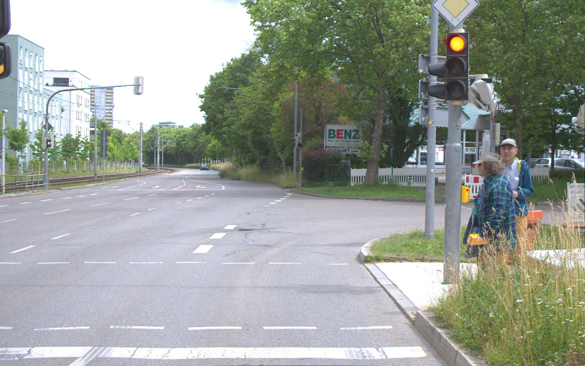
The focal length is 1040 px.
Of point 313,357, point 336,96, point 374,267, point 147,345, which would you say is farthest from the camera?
point 336,96

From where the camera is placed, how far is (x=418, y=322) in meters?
10.3

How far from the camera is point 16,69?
607cm

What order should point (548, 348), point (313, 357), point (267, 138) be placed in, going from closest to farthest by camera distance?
1. point (548, 348)
2. point (313, 357)
3. point (267, 138)

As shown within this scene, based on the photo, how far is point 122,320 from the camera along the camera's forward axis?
34.1 ft

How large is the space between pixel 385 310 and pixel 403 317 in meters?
0.56

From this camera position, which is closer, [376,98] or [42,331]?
[42,331]

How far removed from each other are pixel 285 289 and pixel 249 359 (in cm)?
464

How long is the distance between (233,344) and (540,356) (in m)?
3.34

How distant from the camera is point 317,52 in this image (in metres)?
50.6

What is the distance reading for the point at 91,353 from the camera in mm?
8501

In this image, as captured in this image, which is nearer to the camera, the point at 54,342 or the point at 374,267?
the point at 54,342

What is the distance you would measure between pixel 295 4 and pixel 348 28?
13.2ft

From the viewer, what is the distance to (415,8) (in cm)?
4707

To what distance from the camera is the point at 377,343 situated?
909cm

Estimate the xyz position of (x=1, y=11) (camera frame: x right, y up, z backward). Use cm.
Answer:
(-165, 95, -595)

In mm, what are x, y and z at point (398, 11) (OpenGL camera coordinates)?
(4623, 7181, -44936)

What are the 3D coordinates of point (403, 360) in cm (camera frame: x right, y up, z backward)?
(90, -144, -837)

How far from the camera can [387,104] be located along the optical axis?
5157cm

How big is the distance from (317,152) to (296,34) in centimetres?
1332

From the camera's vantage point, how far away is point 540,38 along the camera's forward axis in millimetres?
45757

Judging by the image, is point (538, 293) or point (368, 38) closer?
point (538, 293)

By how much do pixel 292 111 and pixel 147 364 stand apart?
5677cm
